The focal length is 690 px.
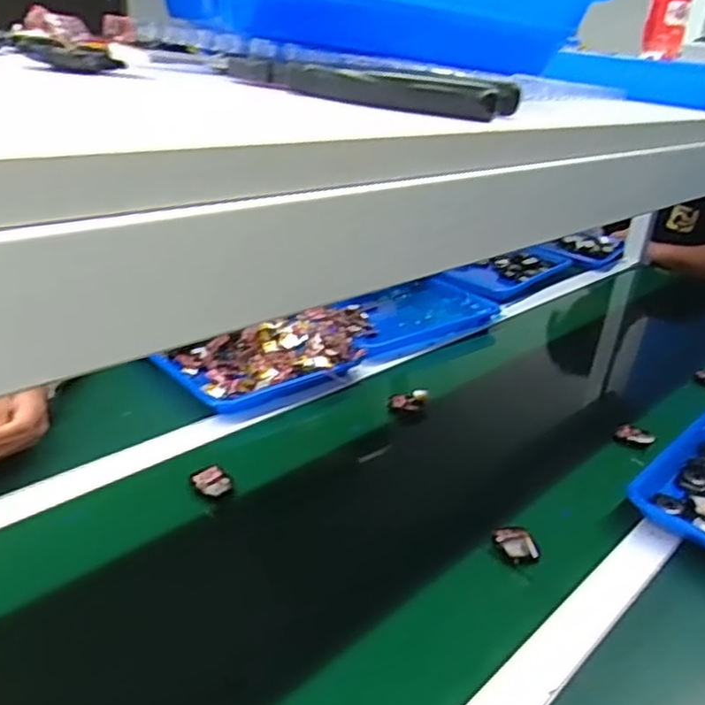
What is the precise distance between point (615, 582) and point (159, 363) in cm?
61.7

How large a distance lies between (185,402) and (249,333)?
0.169 m

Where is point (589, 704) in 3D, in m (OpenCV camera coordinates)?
(0.179, 0.265, 0.528)

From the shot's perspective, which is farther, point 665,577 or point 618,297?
point 618,297

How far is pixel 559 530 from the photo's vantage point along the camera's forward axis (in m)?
0.671

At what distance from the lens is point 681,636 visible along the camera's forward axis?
58.9cm

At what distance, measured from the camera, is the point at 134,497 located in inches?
27.28

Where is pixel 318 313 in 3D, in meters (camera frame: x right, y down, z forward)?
(-0.054, -0.060, 1.058)

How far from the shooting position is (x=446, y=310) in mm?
1204

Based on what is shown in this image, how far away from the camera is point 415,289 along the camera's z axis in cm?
129.3

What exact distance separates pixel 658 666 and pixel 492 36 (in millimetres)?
497

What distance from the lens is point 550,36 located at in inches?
17.16

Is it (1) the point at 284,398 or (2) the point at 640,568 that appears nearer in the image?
(2) the point at 640,568

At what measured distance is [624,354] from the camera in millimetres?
1888

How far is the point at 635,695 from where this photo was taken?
0.542 metres

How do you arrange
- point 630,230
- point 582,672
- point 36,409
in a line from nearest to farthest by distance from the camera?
1. point 582,672
2. point 36,409
3. point 630,230

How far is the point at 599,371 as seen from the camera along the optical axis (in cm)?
174.1

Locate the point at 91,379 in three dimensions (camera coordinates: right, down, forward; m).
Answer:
(-0.320, 0.033, 0.840)

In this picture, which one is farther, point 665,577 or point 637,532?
point 637,532

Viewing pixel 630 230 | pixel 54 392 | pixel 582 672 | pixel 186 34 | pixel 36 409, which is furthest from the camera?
pixel 630 230

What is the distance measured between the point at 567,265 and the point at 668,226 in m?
0.604

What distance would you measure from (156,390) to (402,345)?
1.391 feet

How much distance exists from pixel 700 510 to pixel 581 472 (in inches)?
6.24
